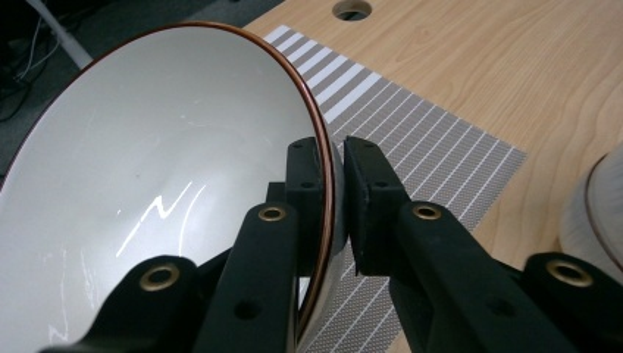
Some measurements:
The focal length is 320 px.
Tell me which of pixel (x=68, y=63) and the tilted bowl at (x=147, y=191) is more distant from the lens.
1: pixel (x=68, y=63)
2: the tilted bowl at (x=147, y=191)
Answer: 1
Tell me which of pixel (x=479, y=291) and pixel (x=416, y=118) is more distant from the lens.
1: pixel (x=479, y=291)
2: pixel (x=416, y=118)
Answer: 2
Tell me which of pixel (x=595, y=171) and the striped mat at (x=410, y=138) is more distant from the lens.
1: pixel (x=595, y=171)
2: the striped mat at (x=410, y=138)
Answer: 2
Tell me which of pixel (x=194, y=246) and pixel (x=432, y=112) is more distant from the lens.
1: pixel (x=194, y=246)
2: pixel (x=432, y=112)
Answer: 2
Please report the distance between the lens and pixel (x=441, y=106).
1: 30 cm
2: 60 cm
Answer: 1
